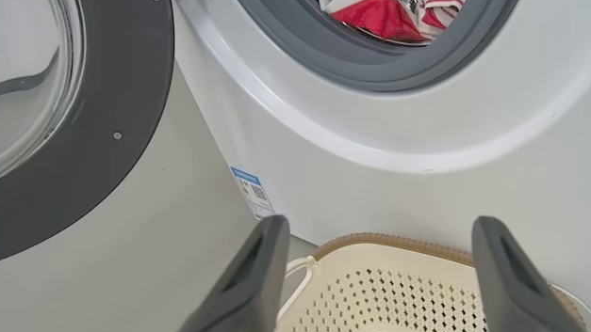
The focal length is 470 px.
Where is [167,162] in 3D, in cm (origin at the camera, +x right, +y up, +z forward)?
(-27.6, 0.9, 106.3)

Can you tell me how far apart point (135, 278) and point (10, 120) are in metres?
0.401

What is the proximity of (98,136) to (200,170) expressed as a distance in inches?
20.03

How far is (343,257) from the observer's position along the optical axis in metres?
0.512

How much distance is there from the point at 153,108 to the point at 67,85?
8.5cm

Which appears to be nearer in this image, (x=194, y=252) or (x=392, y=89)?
(x=392, y=89)

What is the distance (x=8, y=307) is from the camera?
2.749 ft

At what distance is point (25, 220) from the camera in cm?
48.3

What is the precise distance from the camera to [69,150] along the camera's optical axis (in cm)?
48.1

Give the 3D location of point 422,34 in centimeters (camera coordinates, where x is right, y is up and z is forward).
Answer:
(12.6, 13.2, 44.4)

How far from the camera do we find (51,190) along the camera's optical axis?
0.487 metres

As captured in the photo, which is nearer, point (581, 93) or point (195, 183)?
point (581, 93)

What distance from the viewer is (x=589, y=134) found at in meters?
0.282

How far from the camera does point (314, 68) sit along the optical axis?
46.5 cm

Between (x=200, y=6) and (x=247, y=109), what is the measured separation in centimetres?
12.8

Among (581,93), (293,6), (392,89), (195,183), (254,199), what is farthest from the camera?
(195,183)

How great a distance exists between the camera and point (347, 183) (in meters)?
0.525

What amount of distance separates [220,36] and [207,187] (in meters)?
0.445

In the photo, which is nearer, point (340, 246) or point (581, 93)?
point (581, 93)

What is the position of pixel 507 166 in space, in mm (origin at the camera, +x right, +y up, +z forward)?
(168, -1, 348)

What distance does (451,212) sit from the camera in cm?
43.1

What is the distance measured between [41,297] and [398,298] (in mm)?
622

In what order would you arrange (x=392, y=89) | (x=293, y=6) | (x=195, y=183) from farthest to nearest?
(x=195, y=183) > (x=293, y=6) > (x=392, y=89)
